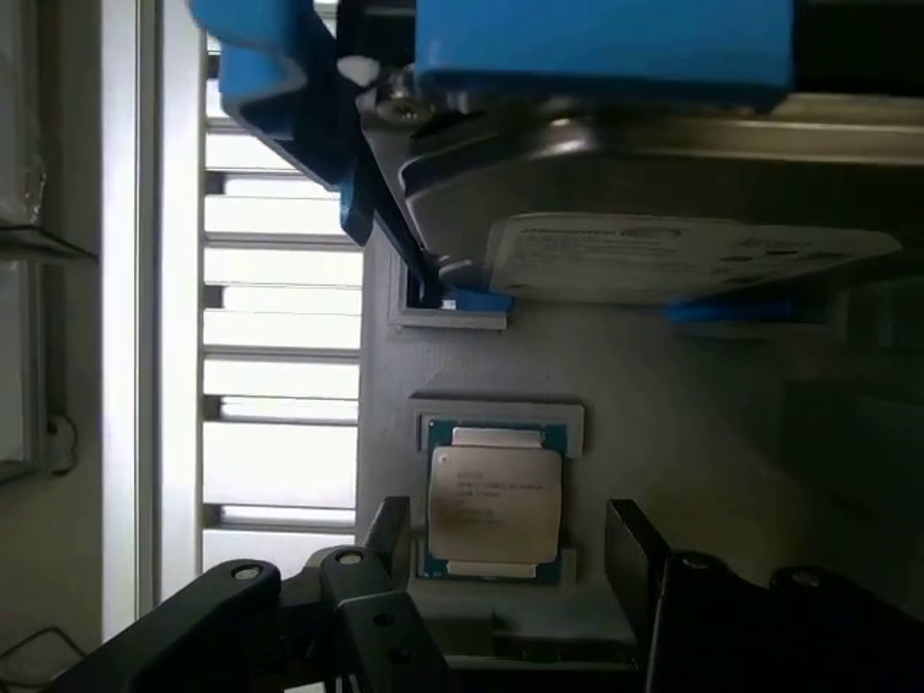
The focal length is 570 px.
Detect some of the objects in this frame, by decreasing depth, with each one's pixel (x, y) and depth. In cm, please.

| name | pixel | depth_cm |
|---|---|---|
| silver hard drive | [552, 199] | 6.5 |
| blue plastic bracket | [280, 80] | 3.9 |
| blue plastic bracket | [738, 52] | 3.7 |

